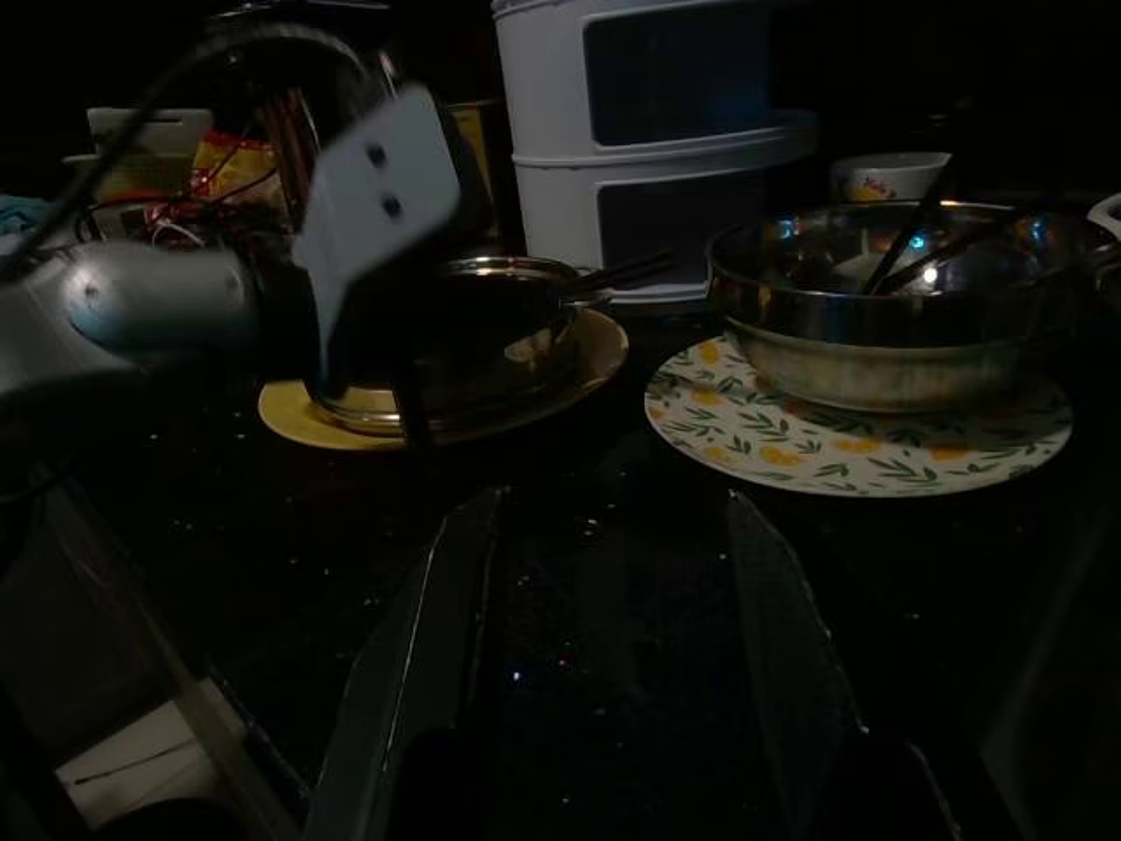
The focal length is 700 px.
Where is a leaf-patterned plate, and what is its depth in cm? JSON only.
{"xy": [859, 430], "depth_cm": 31.1}
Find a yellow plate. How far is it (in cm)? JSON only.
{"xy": [307, 419], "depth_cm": 37.9}
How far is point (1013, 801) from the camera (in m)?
0.16
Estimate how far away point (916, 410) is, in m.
0.30
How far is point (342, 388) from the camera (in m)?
0.26
